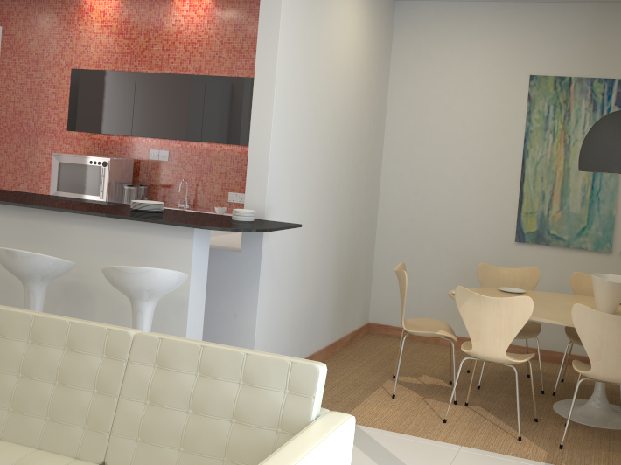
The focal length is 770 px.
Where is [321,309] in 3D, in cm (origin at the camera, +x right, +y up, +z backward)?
(9, -62, -626)

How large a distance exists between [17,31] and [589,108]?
20.8 feet

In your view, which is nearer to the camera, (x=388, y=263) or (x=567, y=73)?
(x=567, y=73)

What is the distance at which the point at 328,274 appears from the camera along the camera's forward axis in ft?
20.7

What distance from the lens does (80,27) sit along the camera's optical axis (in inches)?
337

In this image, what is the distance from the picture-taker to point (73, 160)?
8.12m

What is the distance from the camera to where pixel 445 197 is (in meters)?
7.13

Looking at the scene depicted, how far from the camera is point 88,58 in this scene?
28.0 ft

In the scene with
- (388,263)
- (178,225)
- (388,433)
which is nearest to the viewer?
(178,225)

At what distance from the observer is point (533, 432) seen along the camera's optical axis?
198 inches

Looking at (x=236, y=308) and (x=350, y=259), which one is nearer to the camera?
(x=236, y=308)

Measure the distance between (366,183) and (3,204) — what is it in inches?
122

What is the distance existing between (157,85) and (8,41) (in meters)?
2.33

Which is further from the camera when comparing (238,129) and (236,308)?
(238,129)

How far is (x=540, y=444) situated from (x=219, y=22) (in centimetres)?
521

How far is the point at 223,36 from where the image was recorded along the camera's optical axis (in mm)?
7901

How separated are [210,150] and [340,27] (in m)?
2.56

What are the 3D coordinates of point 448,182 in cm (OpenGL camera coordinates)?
(128, 47, -711)

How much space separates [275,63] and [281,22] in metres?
0.27

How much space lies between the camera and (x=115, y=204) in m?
5.40

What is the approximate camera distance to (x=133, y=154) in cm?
840

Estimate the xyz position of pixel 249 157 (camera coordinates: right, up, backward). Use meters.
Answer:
(-0.40, 0.49, -5.11)

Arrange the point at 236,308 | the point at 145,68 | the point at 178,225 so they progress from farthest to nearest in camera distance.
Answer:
1. the point at 145,68
2. the point at 236,308
3. the point at 178,225
